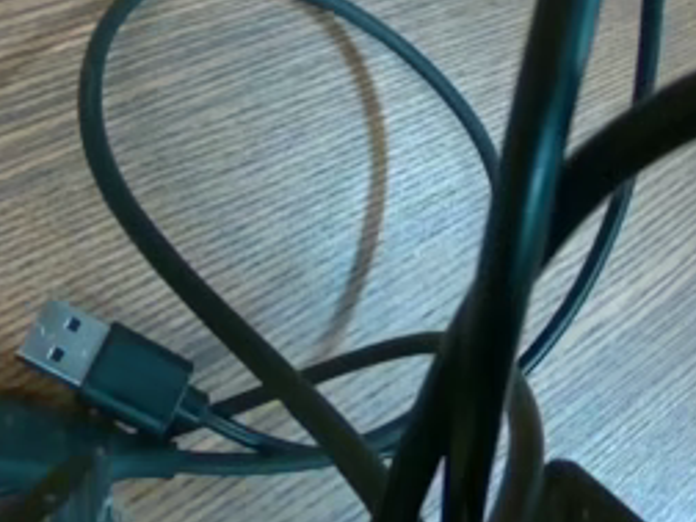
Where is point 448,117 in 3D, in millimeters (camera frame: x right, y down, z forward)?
(27, -38, 235)

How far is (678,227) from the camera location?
11.13 inches

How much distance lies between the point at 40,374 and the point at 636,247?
178 millimetres

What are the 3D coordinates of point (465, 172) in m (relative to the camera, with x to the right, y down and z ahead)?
(0.031, -0.024, 0.235)

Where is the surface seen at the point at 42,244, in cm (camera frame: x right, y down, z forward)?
(-5.9, -0.3, 17.2)

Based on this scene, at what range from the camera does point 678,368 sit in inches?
10.77

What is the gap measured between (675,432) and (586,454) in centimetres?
3.9

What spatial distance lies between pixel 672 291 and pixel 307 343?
0.131 m

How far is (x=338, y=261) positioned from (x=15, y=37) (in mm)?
86

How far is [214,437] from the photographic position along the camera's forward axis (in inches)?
7.36

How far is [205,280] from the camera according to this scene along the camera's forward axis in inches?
7.50

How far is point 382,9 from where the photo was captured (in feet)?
0.743

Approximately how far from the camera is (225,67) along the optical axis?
0.199 m

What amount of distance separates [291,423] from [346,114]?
2.92 inches

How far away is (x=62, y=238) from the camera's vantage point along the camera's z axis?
174mm

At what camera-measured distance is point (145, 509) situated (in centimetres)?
17.8

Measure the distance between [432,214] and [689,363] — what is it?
10.5 centimetres

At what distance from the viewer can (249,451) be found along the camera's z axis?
18.9cm
